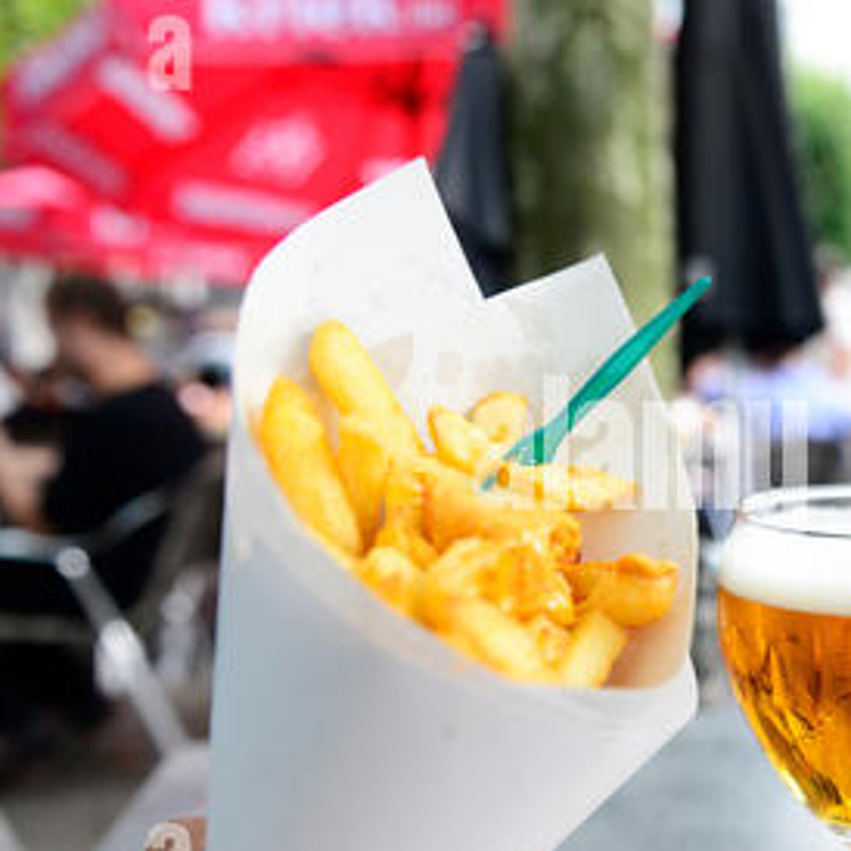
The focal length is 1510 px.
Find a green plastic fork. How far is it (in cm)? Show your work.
Position in the image: (604, 383)
Edge pixels: (486, 489), (709, 277)
Apparent size = sqrt((709 - 486)^2 + (489 - 277)^2) = 308 px
True size ≈ 7.4 cm
Distance from the camera = focal length * true size / apparent size = 1510 * 7.4 / 308 = 36.3 cm
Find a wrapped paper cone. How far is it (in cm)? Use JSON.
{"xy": [374, 684], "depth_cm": 32.1}
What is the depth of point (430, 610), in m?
0.323
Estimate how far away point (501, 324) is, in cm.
40.4
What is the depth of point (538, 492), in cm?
35.0
